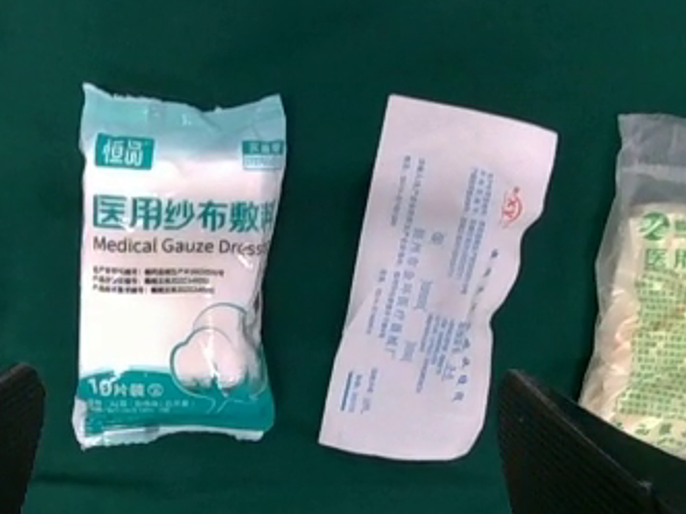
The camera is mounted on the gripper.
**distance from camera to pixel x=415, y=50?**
0.244 m

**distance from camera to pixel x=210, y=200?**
0.222 m

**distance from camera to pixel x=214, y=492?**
0.265 m

